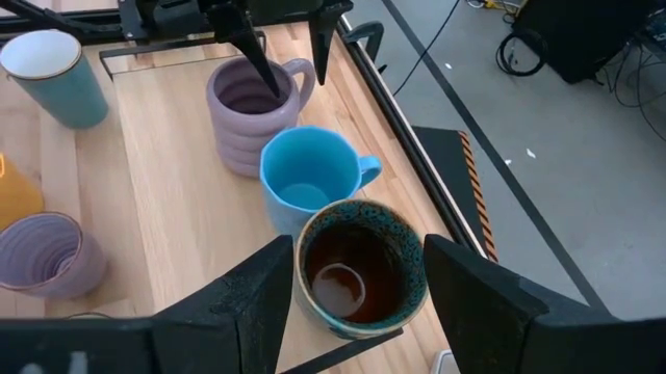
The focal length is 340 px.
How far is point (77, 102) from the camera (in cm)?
49.6
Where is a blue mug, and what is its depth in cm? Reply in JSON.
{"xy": [315, 171], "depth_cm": 35.8}
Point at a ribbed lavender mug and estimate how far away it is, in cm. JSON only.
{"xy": [52, 256], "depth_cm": 41.4}
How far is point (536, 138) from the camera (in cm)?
191.4
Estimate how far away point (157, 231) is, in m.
0.338
